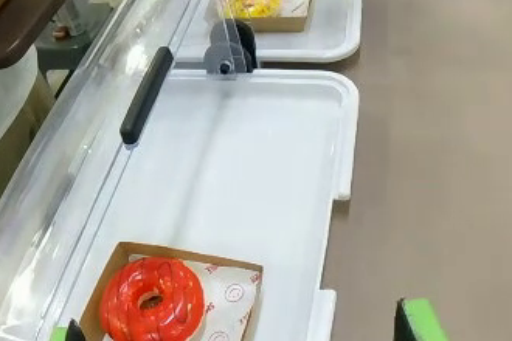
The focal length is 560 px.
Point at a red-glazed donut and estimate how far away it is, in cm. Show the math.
Location: (152, 309)
Opposite edges: (101, 306), (204, 306)
Apparent size = 204 - 101 = 103 px
Physical size ~ 8.9 cm
Depth = focal length * physical size / apparent size = 560 * 8.9 / 103 = 48.4 cm
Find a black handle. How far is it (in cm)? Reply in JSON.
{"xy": [149, 89], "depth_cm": 40.2}
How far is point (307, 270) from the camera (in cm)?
49.5
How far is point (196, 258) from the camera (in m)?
0.50
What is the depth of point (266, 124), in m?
0.62
